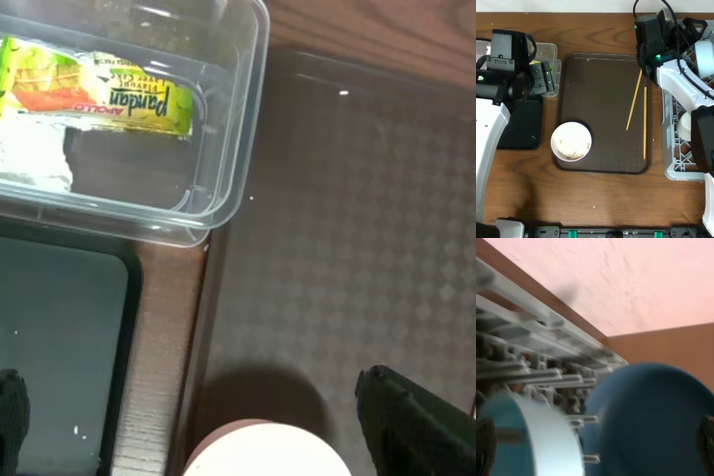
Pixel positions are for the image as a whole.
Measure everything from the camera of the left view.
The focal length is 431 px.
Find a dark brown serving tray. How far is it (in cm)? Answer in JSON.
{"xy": [371, 238], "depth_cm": 33.4}
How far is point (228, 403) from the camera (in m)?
0.307
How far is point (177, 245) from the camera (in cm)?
31.4
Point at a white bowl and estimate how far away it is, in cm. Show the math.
Pixel: (266, 454)
Edge pixels: (196, 447), (331, 447)
Size in the image = 331 − 196 = 135 px
Actual size ≈ 8.3 cm
Distance = focal length × actual size / size in the image = 431 × 8.3 / 135 = 26.5 cm
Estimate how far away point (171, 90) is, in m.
0.310
